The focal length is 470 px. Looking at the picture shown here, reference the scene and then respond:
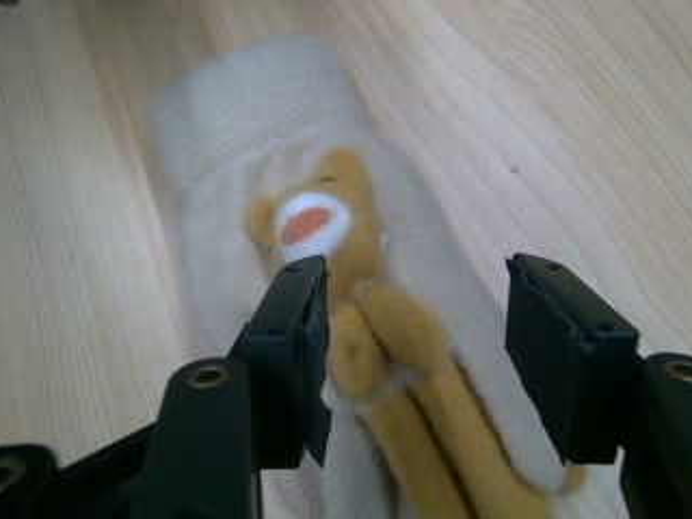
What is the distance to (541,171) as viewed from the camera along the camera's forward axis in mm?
192

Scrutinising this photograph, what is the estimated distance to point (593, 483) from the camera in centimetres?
15.6

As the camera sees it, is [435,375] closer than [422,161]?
Yes

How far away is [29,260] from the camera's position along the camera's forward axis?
19.2 cm

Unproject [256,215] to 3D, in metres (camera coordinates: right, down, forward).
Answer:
(-0.027, -0.014, 0.147)

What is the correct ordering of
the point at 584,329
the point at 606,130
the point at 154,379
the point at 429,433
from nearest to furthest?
the point at 584,329 → the point at 429,433 → the point at 154,379 → the point at 606,130

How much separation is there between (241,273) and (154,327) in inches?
2.28

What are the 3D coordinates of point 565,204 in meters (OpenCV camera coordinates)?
(0.091, -0.023, 0.187)

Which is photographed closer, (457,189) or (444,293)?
(444,293)

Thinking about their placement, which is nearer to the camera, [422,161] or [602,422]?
[602,422]

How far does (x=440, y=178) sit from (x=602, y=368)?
13.6 cm

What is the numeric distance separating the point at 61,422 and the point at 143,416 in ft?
0.10

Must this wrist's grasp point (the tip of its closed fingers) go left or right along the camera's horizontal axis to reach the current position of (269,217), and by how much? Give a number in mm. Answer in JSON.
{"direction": "left", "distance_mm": 40}

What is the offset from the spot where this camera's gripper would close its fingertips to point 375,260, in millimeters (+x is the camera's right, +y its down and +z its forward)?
(-8, -8, 25)

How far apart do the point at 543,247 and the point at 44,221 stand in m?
0.20

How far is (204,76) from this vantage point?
16.9 centimetres

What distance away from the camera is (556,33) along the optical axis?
0.698ft

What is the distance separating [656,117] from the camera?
197 mm

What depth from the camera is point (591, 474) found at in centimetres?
15.6

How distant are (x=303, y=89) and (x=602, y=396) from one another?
0.439ft

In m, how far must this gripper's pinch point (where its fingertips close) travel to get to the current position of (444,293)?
0.03

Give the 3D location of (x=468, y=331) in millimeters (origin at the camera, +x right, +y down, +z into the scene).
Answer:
(38, 22, 141)

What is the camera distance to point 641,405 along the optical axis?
63mm

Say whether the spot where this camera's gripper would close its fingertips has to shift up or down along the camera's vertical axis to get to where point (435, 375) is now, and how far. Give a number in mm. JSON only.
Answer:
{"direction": "down", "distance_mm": 25}

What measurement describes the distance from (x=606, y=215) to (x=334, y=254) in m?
0.12

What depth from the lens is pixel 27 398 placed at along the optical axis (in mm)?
175

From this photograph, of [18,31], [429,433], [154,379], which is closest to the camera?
[429,433]
